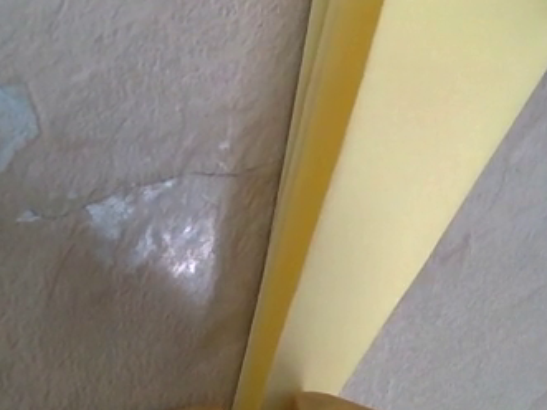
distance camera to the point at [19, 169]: 6.8 centimeters
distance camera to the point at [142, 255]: 8.0 centimeters
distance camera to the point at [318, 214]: 9.3 centimeters
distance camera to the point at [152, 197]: 7.9 centimeters
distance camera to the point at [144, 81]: 7.5 centimeters
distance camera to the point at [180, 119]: 8.0 centimeters
